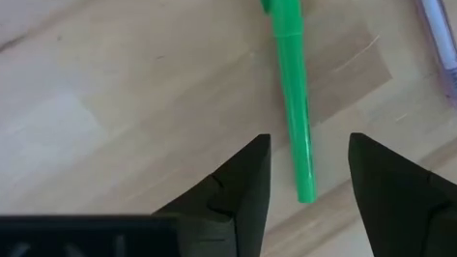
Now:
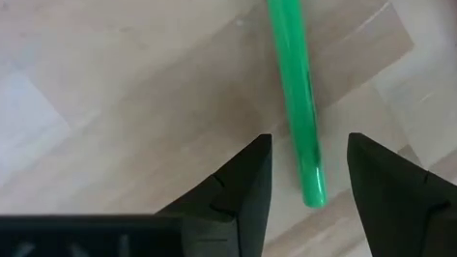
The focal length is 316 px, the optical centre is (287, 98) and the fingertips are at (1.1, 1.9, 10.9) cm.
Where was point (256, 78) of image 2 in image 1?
[263, 99]
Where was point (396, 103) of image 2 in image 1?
[376, 122]
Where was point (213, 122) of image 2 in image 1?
[226, 134]
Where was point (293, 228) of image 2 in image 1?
[290, 218]
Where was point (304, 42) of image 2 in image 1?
[304, 75]
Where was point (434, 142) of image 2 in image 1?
[404, 153]
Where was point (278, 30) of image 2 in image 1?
[284, 65]
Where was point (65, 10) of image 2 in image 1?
[111, 40]
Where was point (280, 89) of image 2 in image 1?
[283, 109]
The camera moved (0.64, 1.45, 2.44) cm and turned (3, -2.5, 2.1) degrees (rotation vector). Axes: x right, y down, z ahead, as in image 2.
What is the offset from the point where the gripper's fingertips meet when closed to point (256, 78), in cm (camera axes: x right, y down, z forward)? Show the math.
In image 1: (263, 99)
Lens distortion: small
Corrected for the turn = (263, 99) rotated by (-3, 2.5, -2.1) degrees = (277, 116)
Shift in y = 116 - 78 = 38 px
Pixels from centre = 116 - 98 = 18 px
Depth = (focal length * move down - pixels from centre * move ahead) / shift = (316 * 1.45 - 18 * 2.44) / 38 = (458.2 - 43.92) / 38 = 414.28 / 38 = 10.9 cm
Right of the camera = (x - centre x) * depth / focal length = (256 - 287) * 10.9 / 316 = -1.1 cm
Down from the camera = (y - centre y) * depth / focal length = (78 - 98) * 10.9 / 316 = -0.7 cm
From the fingertips = (right, down, depth) - fingertips = (-1.1, -0.7, 10.9) - (1.1, 1.9, 10.9) = (-2.2, -2.6, 0.0) cm
Would the fingertips close on that exact spot? no
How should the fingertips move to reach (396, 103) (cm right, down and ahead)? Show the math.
In image 1: (376, 122)
Lens distortion: small
Corrected for the turn = (376, 122) rotated by (-3, 2.5, -2.1) degrees = (393, 136)
Shift in y = 136 - 103 = 33 px
Pixels from centre = 136 - 98 = 38 px
Depth = (focal length * move down - pixels from centre * move ahead) / shift = (316 * 1.45 - 38 * 2.44) / 33 = (458.2 - 92.72) / 33 = 365.48 / 33 = 11.1 cm
Right of the camera = (x - centre x) * depth / focal length = (396 - 287) * 11.1 / 316 = 3.8 cm
Down from the camera = (y - centre y) * depth / focal length = (103 - 98) * 11.1 / 316 = 0.2 cm
From the fingertips = (right, down, depth) - fingertips = (3.8, 0.2, 11.1) - (1.1, 1.9, 10.9) = (2.7, -1.7, 0.2) cm
Would the fingertips close on that exact spot? maybe
